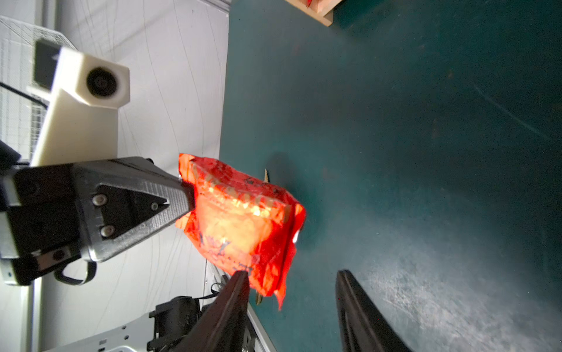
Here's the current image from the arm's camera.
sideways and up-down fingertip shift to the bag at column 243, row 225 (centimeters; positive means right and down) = -2.4, -1.4
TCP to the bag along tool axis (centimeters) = 2.4
